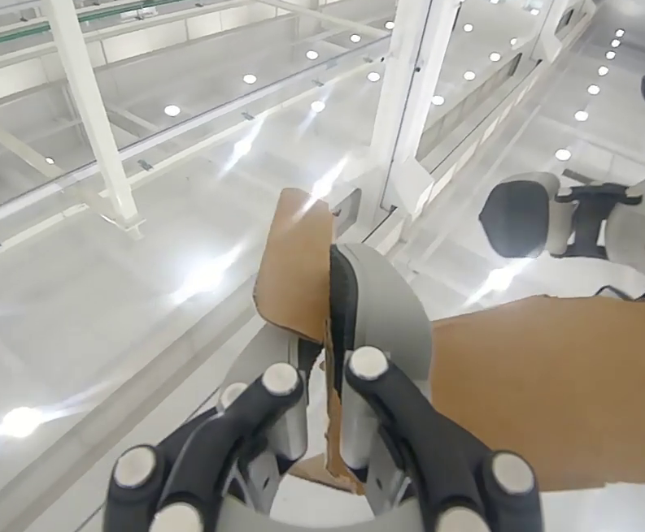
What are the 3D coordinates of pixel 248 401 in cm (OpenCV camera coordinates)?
(-1.5, 2.9, 8.3)

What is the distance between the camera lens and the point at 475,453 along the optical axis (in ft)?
0.244

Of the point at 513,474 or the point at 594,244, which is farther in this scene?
the point at 594,244

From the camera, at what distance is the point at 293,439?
9.1cm

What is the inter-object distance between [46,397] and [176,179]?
2883 millimetres

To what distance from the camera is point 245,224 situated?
482.9cm

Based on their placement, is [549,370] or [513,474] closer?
[513,474]

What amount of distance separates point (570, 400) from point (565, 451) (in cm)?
1.9

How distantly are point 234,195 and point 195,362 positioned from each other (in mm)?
2121

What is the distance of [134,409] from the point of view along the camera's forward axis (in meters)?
4.033

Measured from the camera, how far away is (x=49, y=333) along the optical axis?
393.8cm

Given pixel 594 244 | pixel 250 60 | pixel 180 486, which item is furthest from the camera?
pixel 250 60

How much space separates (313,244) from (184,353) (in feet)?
14.776

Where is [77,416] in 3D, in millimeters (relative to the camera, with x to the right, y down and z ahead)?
(-2459, 1527, 3801)

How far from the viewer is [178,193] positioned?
15.868 feet

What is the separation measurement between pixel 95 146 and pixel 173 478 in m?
4.020

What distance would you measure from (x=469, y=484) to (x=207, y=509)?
44 mm

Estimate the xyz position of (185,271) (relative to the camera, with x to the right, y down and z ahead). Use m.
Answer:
(-1.525, 0.053, 4.487)

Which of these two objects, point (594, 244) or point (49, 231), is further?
point (49, 231)

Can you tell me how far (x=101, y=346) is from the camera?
4.027m

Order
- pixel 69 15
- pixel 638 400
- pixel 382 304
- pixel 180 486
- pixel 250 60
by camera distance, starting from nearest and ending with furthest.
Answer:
pixel 180 486, pixel 382 304, pixel 638 400, pixel 69 15, pixel 250 60

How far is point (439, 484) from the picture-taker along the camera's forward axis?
6.4cm

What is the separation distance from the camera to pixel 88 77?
3007 millimetres
